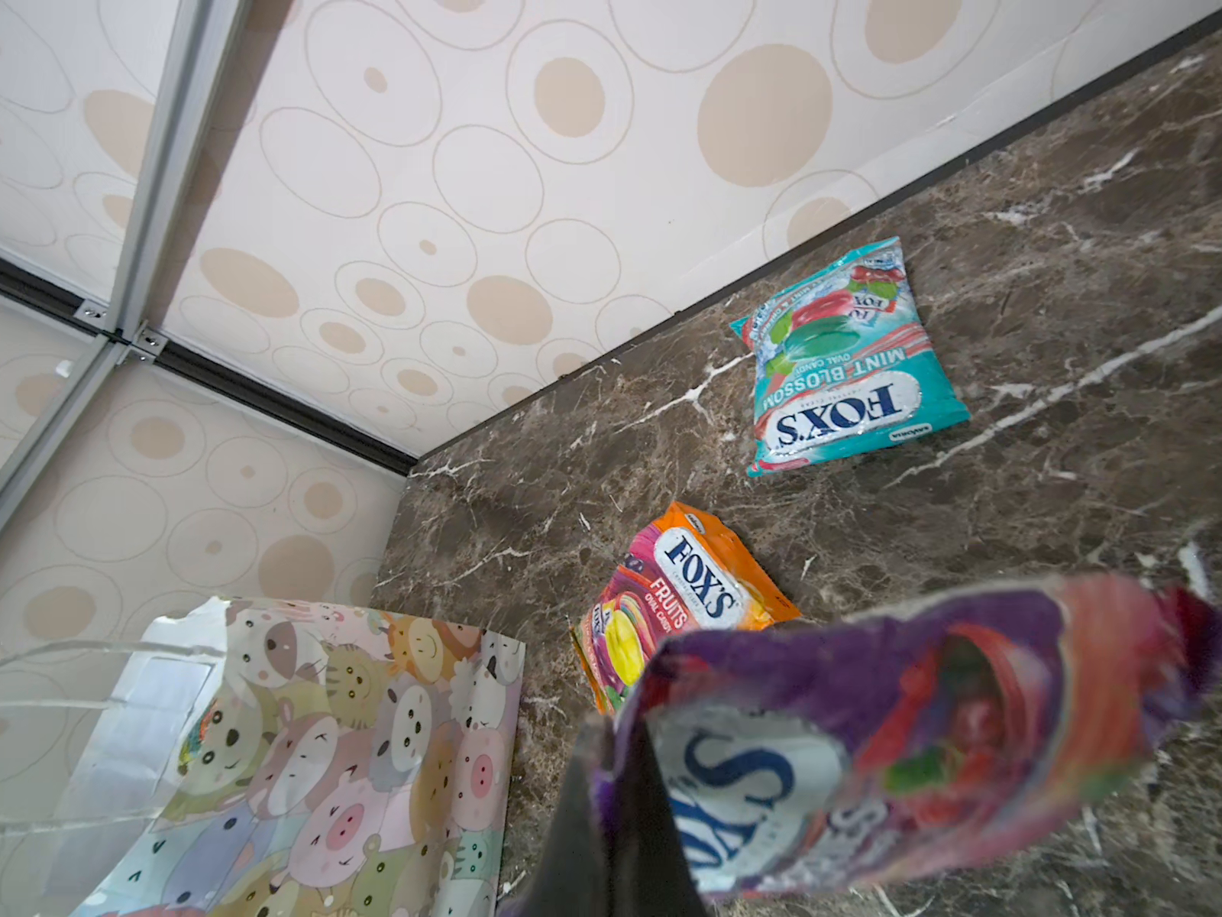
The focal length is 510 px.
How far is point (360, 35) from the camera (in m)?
0.389
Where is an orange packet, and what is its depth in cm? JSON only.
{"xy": [682, 604], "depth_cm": 36.1}
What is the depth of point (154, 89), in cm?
43.4
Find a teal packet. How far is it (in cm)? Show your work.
Location: (842, 373)
Opposite edges: (797, 283), (863, 453)
Size in the image = √((863 - 797)² + (453 - 283)²) = 182 px
True size ≈ 13.4 cm
Depth = focal length × true size / size in the image = 510 × 13.4 / 182 = 37.5 cm
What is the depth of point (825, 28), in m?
0.358
